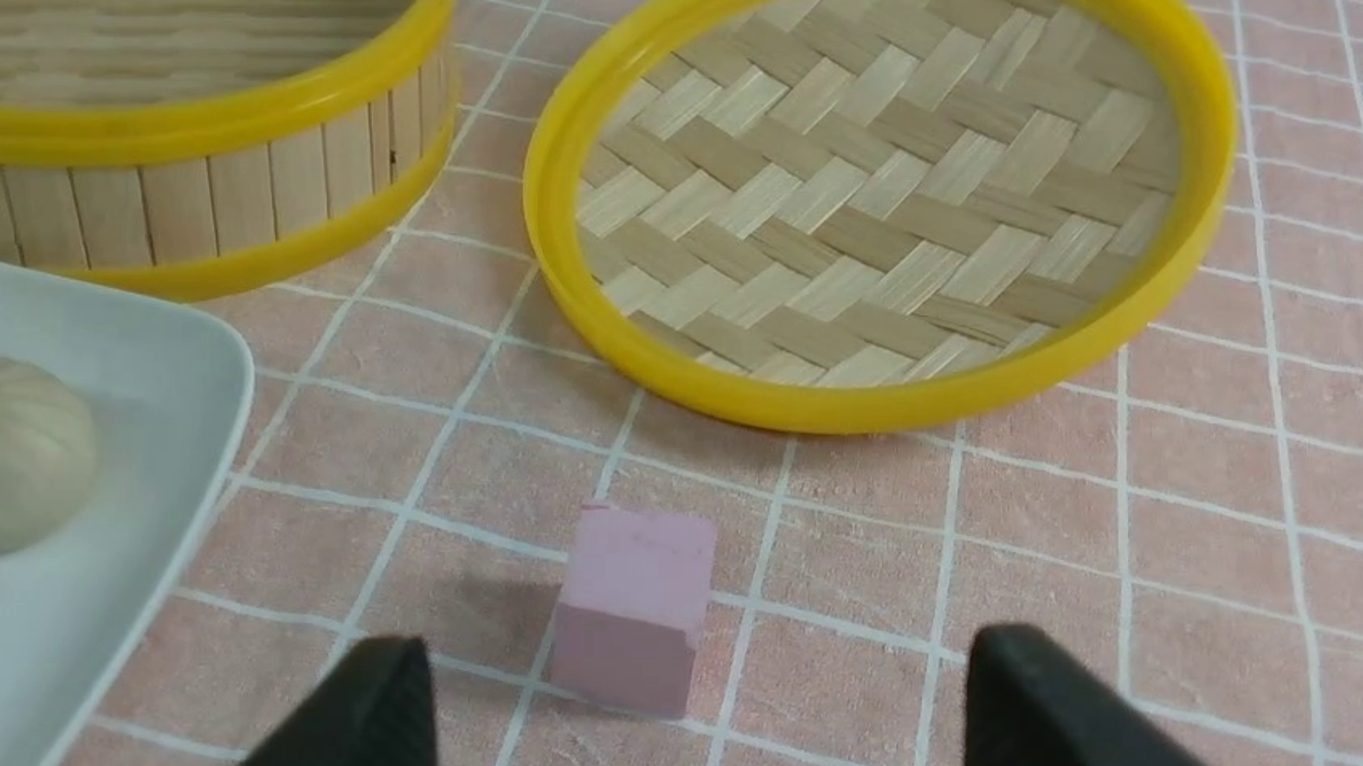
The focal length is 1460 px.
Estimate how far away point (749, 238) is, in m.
0.483
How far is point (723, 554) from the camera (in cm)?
39.5
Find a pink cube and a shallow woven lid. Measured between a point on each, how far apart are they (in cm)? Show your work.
Pink cube: at (639, 573), depth ≈ 34.5 cm
Shallow woven lid: at (882, 171), depth ≈ 49.2 cm
Difference across the image ≈ 14.1 cm
Depth difference = 49.2 - 34.5 = 14.7 cm
Straight-line distance = sqrt(difference across the image^2 + depth difference^2) = sqrt(14.1^2 + 14.7^2) = 20.4 cm
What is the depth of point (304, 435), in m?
0.416
